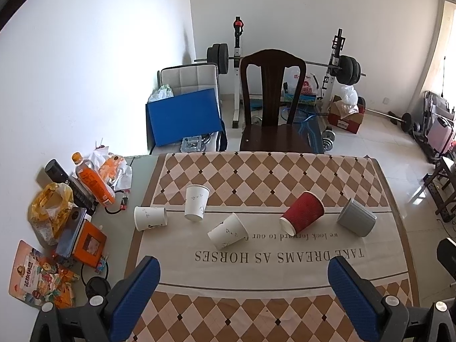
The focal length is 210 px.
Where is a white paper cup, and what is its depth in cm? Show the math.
Location: (230, 230)
Opposite edges: (212, 242), (242, 223)
Size in the image = sqrt((242 - 212)**2 + (242 - 223)**2) = 36 px
True size ~ 9.0 cm
Distance = focal length * true size / size in the image = 210 * 9.0 / 36 = 52.5 cm
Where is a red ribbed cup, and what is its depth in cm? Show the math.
Location: (306, 208)
Opposite edges: (292, 205), (311, 224)
Size in the image = sqrt((311 - 292)**2 + (224 - 205)**2) = 27 px
True size ~ 7.4 cm
Distance = focal length * true size / size in the image = 210 * 7.4 / 27 = 57.6 cm
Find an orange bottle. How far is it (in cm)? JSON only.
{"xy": [86, 173], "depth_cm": 48.7}
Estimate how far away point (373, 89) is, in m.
2.032
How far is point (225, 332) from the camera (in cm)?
42.1
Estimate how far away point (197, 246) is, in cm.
55.6
